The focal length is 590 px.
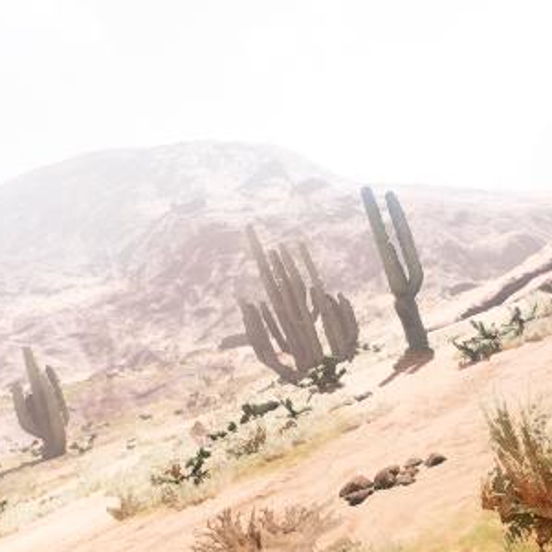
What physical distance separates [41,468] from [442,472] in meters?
17.7

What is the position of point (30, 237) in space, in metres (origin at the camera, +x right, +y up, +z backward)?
(-32.35, 4.66, -85.04)

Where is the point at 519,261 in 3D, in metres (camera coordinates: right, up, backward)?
(19.84, 1.10, -45.51)

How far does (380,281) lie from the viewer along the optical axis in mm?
48617

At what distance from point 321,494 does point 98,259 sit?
76.4 m

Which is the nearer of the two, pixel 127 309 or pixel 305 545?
pixel 305 545

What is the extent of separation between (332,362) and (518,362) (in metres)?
5.26

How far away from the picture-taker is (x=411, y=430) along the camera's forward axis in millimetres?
4847

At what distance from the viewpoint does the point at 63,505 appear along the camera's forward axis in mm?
9396

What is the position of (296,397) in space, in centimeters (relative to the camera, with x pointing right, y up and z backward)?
(41, -225, -1064)

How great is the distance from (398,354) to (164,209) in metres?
74.4

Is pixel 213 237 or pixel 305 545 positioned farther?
pixel 213 237

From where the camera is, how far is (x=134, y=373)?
121ft

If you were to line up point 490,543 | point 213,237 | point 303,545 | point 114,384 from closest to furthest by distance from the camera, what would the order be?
point 490,543 → point 303,545 → point 114,384 → point 213,237

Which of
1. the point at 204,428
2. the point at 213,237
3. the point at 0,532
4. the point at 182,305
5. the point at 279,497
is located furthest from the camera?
the point at 213,237

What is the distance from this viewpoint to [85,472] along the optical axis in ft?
40.9

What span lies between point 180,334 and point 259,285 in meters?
8.11

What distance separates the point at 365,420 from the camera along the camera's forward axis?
6.27 meters

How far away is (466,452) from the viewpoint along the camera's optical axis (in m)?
3.61

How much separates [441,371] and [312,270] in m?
9.61

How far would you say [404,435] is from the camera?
4796mm

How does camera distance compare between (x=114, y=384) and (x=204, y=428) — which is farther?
(x=114, y=384)

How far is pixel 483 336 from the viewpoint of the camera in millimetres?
8458
